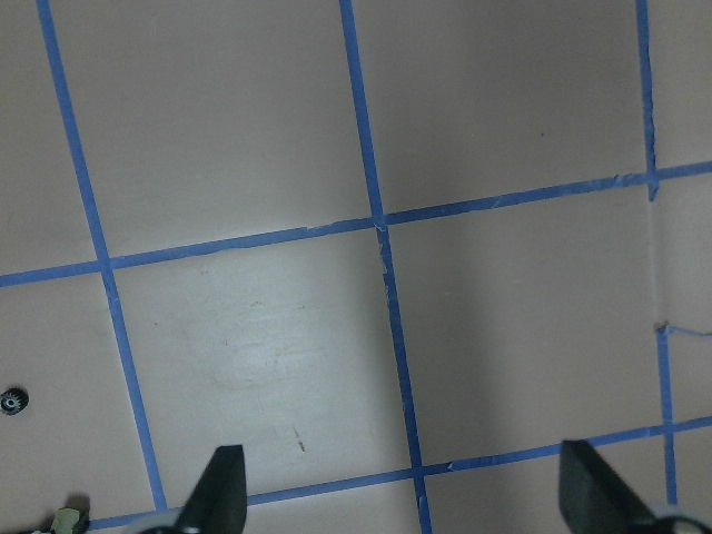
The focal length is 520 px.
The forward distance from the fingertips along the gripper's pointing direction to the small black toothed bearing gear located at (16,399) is 28.4 cm.
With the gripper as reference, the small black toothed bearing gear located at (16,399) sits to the left.
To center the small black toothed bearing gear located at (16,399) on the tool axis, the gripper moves 31.8 cm left and 9.1 cm down.
